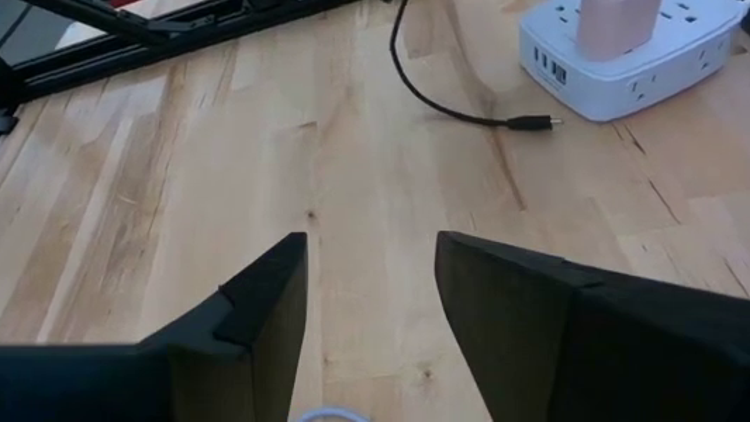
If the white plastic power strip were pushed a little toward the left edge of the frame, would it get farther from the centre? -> no
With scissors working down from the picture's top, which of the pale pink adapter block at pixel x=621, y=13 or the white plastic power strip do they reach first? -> the pale pink adapter block
